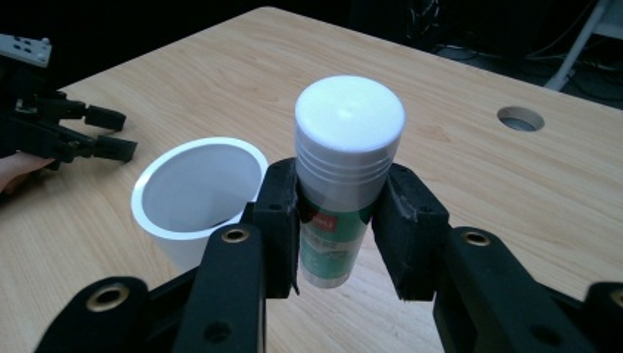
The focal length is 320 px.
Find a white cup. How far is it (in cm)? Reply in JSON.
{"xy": [199, 199], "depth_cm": 24.9}
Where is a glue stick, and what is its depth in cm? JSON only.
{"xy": [346, 177], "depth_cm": 7.7}
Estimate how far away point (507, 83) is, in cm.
42.9
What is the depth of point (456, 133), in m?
0.363
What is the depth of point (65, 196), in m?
0.331
